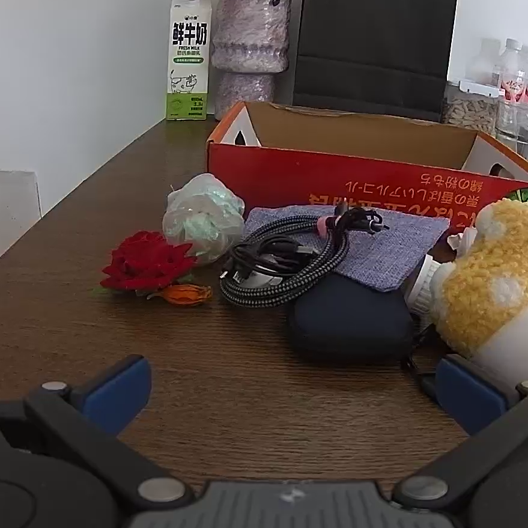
At what distance from the camera does the milk carton appear in meters? Tell me briefly.
Answer: I'd estimate 0.741 m.
how wide would u say the red rose near (146,262) is
Report lengths in meters. Tell me briefly.
Answer: Approximately 0.055 m.
Which sits in front relative to the camera, the vase near (249,39) or the red rose near (146,262)? Tell me briefly.
Answer: That's the red rose.
distance from camera to the red cardboard box in meters? Tell me briefly.
Answer: Depth: 0.361 m.
How far from the camera would you say the purple cloth near (382,259) is in meters? Tell me briefly.
Answer: Estimated at 0.281 m.
